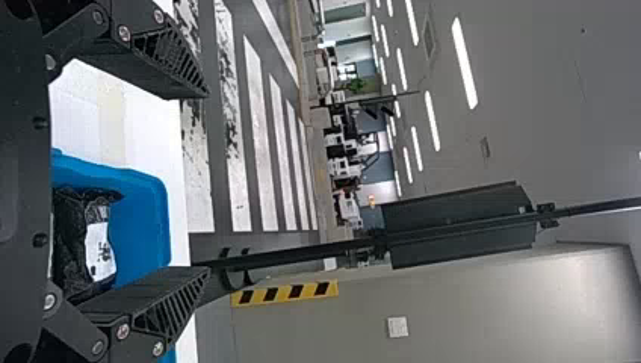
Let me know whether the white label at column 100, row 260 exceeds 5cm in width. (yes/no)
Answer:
No
